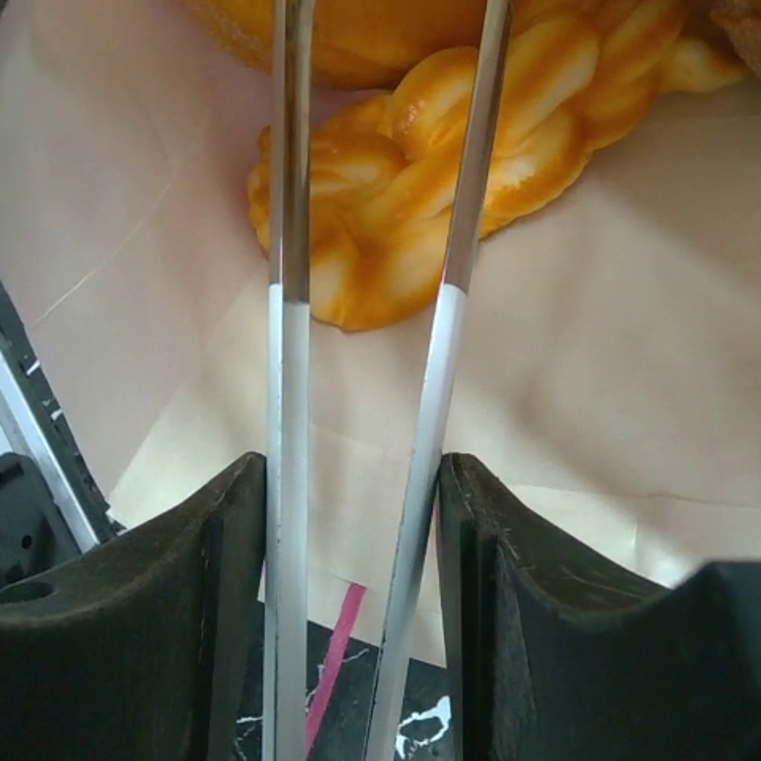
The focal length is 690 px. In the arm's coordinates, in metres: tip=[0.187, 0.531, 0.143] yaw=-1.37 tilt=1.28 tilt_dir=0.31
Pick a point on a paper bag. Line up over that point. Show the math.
Paper bag: pixel (723, 389)
Going straight down, the gripper lands at: (475, 546)
Offset right in the image ≈ 0.094 m
Offset up in the image ≈ 0.048 m
Image right, in the arm's axes = (cos(yaw), sin(yaw)) = (cos(-1.37), sin(-1.37)) = (0.199, -0.980)
Image up, in the arm's axes = (-sin(yaw), cos(yaw)) = (0.980, 0.199)
Move = offset right × image right + offset up × image up = 0.094 × (0.199, -0.980) + 0.048 × (0.980, 0.199) = (0.066, -0.083) m
Goal = tip + move = (0.187, 0.531) + (0.066, -0.083) = (0.253, 0.448) m
Distance to move = √(0.066² + (-0.083)²) = 0.106 m
Lined up before the move (within 0.02 m)? 0.106 ≥ 0.02, so no
